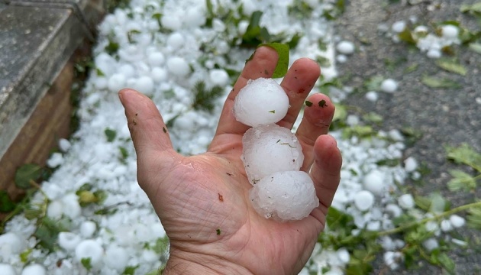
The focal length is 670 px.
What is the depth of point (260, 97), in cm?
44.8
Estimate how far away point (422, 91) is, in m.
0.600
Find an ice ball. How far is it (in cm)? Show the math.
Pixel: (285, 195)
Opposite edges: (249, 197), (315, 194)
Apparent size = √((315 - 249)² + (197 - 194)²) = 66 px
Actual size ≈ 4.2 cm
Distance from the camera = focal length × actual size / apparent size = 670 × 4.2 / 66 = 42.6 cm
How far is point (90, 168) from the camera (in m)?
0.532
